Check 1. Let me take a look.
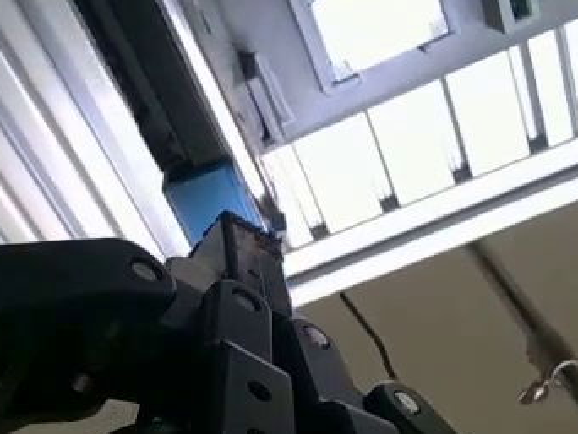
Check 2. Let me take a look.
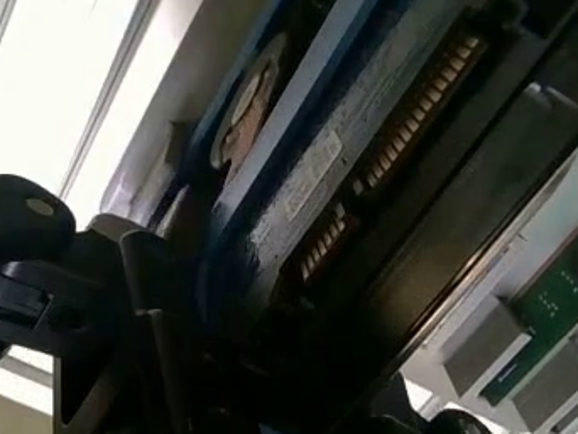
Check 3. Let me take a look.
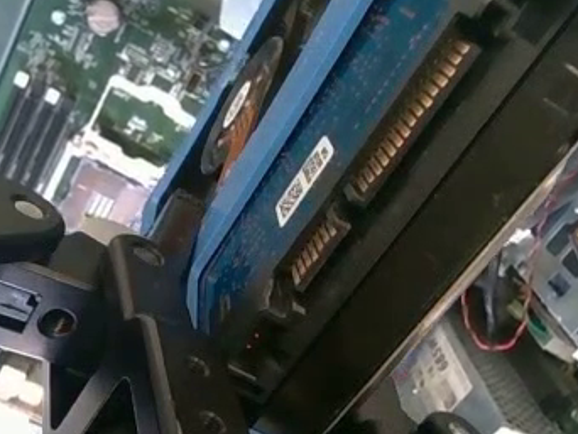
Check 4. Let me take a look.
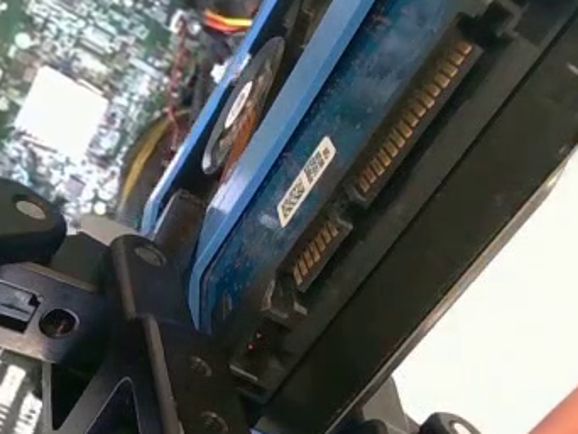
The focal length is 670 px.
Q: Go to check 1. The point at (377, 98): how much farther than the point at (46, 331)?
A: 232 mm
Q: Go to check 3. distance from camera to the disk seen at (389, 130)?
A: 96 mm
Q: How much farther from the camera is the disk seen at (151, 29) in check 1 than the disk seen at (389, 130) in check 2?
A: 59 mm
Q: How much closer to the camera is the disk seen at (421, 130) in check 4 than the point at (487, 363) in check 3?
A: 351 mm
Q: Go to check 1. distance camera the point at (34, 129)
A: 325 mm
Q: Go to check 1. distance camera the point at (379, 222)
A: 367 mm
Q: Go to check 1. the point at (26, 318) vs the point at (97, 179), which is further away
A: the point at (97, 179)
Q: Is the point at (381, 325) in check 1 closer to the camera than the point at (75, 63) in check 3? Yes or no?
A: no
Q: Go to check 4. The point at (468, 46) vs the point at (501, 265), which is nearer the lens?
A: the point at (468, 46)
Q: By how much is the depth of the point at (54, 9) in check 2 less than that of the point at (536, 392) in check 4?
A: 381 mm
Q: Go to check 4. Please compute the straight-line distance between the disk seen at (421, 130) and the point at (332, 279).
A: 25 mm
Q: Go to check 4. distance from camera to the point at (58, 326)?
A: 107 mm
